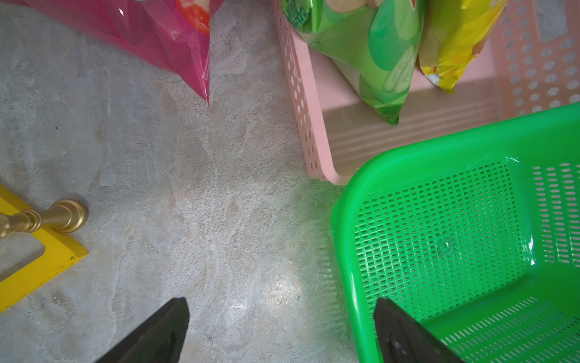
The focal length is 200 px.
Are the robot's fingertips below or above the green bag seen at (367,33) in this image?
below
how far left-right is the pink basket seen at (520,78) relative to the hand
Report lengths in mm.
right 321 millimeters
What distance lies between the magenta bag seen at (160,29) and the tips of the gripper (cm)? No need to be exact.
18 centimeters
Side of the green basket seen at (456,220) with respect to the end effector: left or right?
right
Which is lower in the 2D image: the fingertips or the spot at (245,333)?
the spot at (245,333)
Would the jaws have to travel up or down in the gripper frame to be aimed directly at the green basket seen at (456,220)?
down
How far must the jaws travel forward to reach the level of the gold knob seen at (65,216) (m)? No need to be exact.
0.09 meters
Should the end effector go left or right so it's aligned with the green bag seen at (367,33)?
right
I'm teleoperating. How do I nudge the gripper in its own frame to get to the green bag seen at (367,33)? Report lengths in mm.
right 54 millimeters, up 112 millimeters, forward 97 millimeters
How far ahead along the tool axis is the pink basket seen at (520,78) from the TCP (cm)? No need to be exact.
24 centimeters
